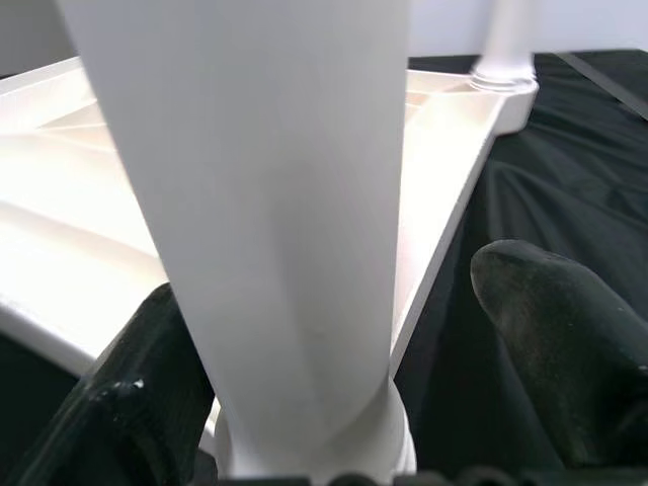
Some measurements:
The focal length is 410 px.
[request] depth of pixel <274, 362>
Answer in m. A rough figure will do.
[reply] 0.06 metres.
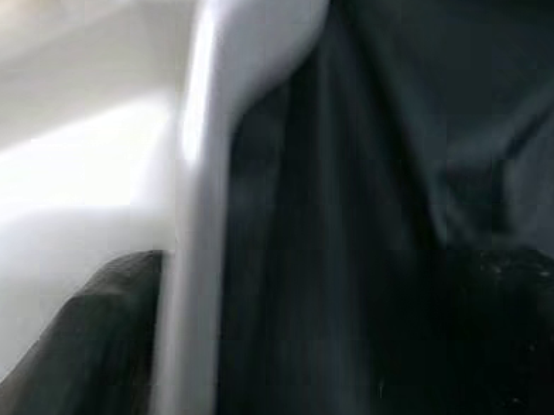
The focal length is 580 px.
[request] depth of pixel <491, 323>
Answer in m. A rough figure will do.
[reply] 0.08 metres.
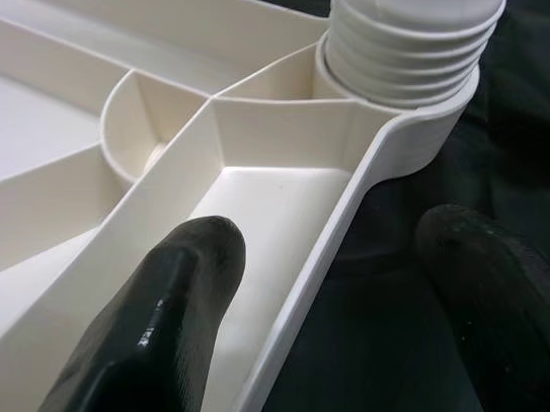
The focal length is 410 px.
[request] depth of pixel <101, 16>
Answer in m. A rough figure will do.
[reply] 0.25 metres.
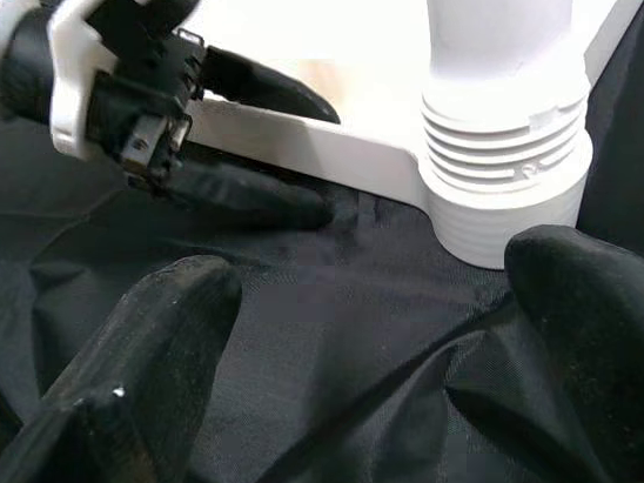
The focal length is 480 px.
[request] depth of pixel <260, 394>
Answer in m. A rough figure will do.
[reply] 0.19 metres.
